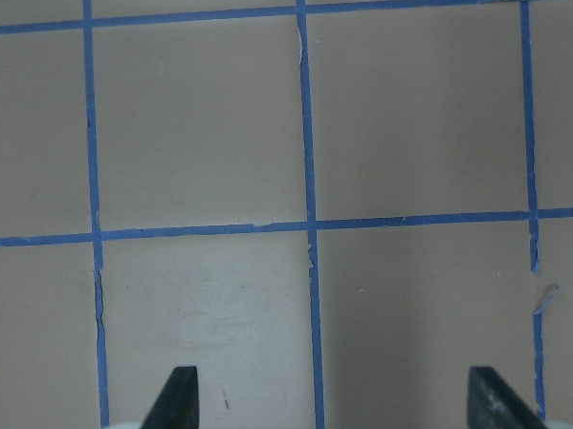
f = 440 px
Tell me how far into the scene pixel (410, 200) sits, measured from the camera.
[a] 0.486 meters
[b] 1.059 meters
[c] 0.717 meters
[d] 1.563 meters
a
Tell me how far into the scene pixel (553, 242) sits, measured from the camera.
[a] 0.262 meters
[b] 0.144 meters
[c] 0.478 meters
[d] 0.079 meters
c
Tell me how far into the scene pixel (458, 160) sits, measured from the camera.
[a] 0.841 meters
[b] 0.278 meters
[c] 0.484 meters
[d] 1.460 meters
c
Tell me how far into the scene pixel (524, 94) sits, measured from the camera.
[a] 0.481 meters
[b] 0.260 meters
a
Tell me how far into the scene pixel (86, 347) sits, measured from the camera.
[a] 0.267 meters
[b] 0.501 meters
b
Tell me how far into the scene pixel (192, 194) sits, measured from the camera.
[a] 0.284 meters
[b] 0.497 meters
b
